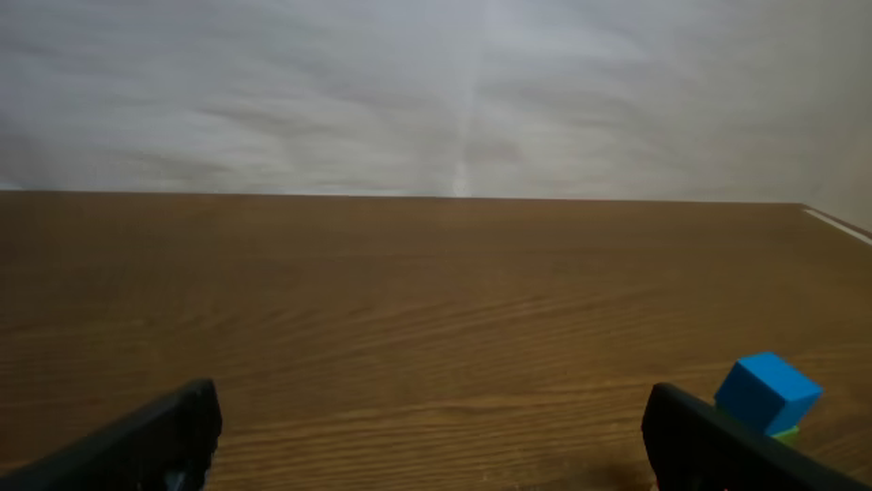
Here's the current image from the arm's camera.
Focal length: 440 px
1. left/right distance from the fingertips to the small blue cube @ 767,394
Maybe 16.8 cm to the right.
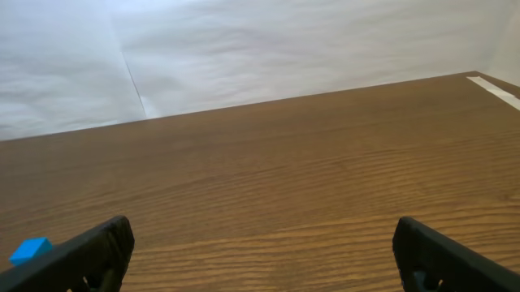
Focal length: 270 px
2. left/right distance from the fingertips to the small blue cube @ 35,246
Maybe 26.1 cm to the left.
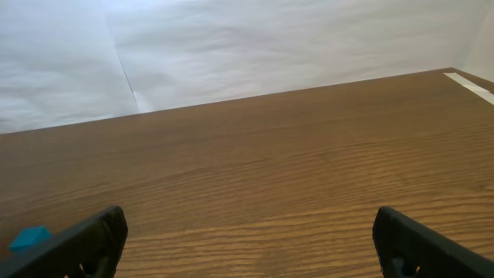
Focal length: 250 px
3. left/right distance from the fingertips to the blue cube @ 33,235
Maybe 26.1 cm to the left.
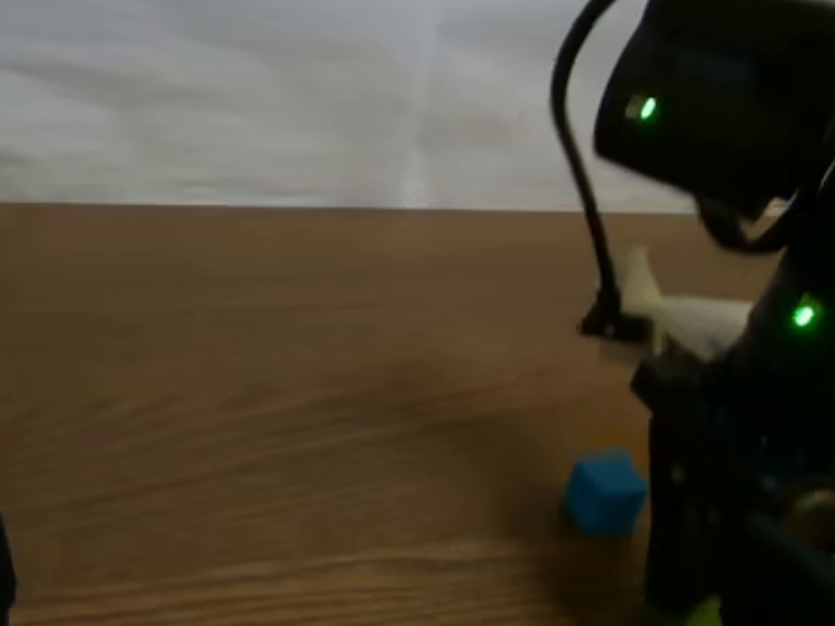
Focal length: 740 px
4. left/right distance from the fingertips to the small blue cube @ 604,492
Maybe 10.4 cm to the right.
